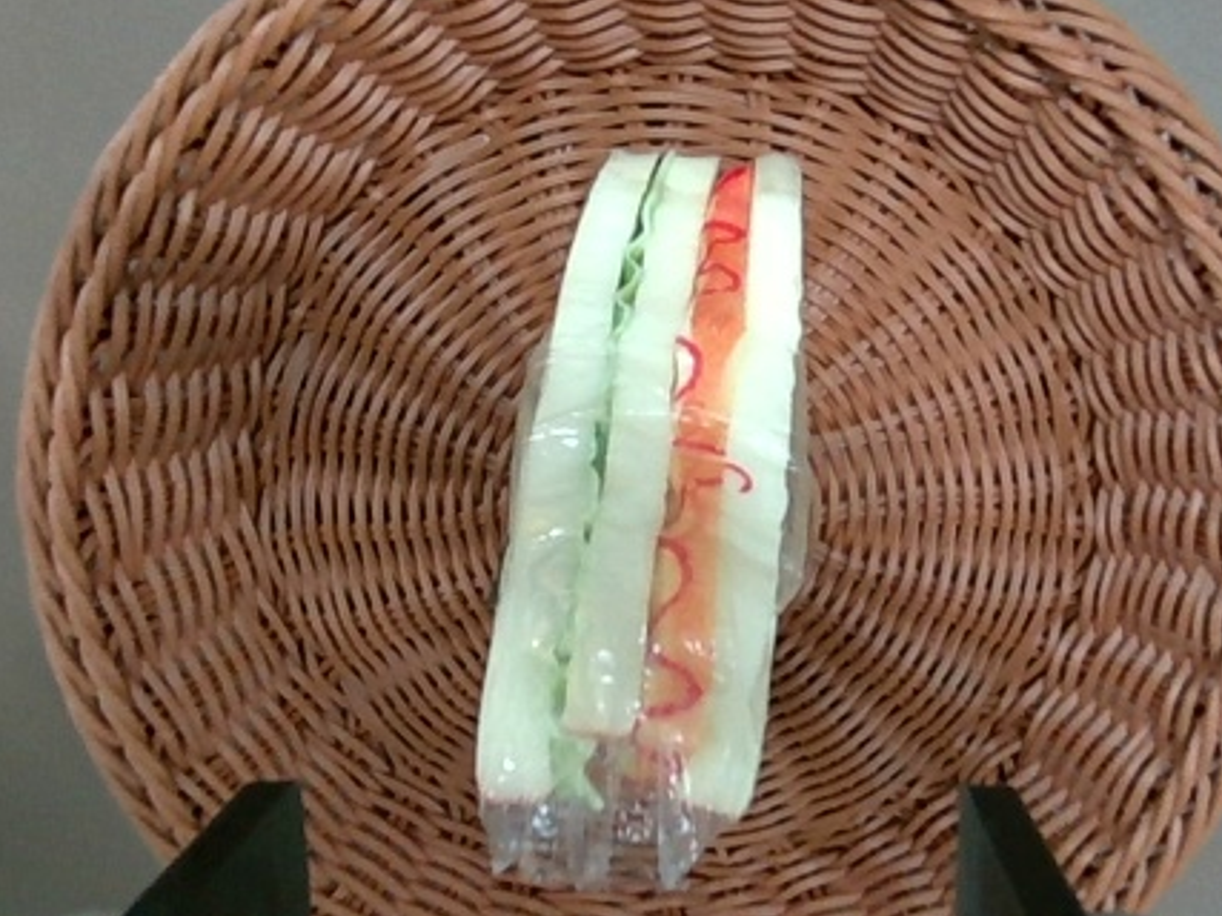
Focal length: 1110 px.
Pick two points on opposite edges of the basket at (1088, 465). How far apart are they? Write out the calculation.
True size ≈ 28.9 cm
Edges: (149, 840), (1184, 98)
Size in the image = √((1184 − 149)² + (840 − 98)²) = 1273 px
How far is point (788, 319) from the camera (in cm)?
22.3
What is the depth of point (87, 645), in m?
0.26
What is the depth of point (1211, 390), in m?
0.25
